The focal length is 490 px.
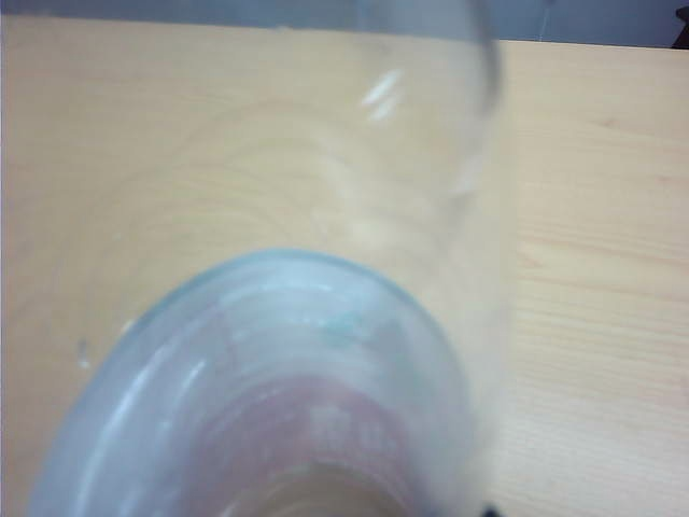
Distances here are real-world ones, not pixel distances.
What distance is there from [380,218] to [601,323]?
0.466 feet

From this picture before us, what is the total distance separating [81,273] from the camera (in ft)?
0.973

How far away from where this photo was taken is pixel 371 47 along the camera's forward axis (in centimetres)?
53.6

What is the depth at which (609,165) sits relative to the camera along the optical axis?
0.352 m

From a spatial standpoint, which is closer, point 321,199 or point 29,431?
point 29,431

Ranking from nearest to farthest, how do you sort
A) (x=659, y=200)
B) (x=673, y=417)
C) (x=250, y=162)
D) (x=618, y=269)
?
(x=673, y=417)
(x=618, y=269)
(x=659, y=200)
(x=250, y=162)

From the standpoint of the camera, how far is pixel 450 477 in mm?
192

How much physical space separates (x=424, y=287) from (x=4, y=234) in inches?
10.84

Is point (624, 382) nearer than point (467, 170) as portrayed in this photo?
Yes

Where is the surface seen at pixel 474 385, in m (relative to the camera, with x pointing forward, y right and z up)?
(0.222, 0.056, -0.058)

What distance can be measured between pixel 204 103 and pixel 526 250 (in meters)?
0.325

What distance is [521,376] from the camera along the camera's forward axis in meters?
0.223

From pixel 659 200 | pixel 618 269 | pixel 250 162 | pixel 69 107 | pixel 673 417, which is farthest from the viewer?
pixel 69 107

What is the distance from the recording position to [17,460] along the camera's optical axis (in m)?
0.204

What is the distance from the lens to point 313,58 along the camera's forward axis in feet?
1.735

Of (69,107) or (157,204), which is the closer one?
(157,204)

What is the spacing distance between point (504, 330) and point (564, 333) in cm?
2.9

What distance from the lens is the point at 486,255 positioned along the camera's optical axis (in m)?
0.286

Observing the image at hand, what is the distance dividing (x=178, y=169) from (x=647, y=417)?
0.332m

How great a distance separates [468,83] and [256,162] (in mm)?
232

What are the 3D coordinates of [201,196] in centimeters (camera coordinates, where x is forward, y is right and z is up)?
(34.3, -10.4, 4.2)

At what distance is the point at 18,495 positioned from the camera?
191 millimetres

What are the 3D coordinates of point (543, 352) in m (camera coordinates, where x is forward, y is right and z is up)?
(0.232, 0.091, -0.045)
